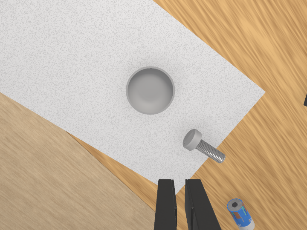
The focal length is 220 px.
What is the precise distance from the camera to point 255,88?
38.3 centimetres

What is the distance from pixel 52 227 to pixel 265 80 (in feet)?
4.572

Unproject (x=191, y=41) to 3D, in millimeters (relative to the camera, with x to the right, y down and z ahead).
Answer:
(61, -117, 354)

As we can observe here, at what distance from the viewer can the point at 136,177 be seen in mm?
428

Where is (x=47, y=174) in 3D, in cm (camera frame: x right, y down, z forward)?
(-56.2, 31.7, 117.6)

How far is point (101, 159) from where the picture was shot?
413 mm

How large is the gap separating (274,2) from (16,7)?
392mm

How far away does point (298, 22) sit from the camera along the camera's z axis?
0.352 meters

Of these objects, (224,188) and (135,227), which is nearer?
(224,188)

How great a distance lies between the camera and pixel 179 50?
1.172 ft

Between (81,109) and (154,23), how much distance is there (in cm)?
18.7

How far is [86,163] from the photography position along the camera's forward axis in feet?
3.824

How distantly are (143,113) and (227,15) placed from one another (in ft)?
0.663

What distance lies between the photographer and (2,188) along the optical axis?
119.1 cm

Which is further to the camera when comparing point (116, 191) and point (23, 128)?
point (116, 191)

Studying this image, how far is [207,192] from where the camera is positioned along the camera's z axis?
1.466 feet

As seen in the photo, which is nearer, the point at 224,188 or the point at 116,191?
the point at 224,188

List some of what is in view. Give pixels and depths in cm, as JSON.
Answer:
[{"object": "bowl", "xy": [150, 90], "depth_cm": 37.2}, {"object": "bolt", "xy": [203, 146], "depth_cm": 38.2}, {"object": "battery", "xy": [240, 214], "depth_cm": 42.6}]
